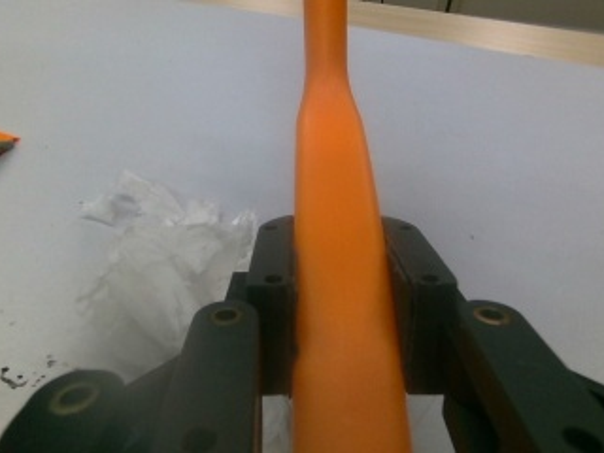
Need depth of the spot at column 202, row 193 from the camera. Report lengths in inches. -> ~8.0 in
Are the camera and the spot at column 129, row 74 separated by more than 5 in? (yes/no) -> Yes
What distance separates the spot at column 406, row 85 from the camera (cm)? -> ~26.5 cm
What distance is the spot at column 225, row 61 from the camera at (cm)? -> ~28.5 cm
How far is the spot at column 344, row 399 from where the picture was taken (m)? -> ~0.069 m
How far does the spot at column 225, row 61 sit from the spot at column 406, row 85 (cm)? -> ~12.5 cm
